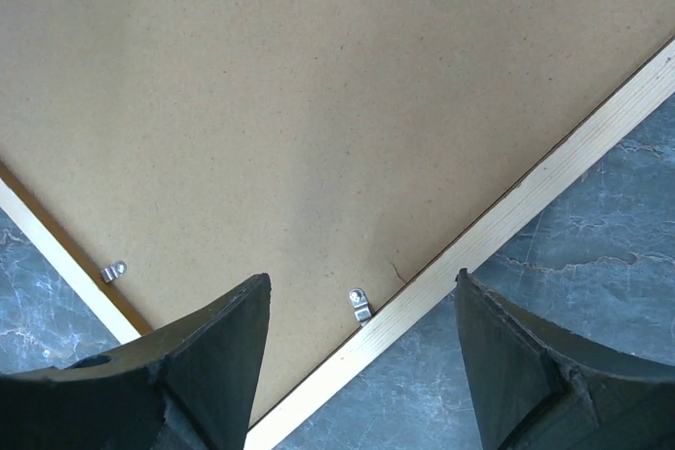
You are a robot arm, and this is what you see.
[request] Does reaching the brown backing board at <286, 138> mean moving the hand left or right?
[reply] left
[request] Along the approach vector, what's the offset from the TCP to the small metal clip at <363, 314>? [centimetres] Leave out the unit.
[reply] 2.0
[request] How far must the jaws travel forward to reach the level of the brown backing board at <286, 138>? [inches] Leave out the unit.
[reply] 3.4
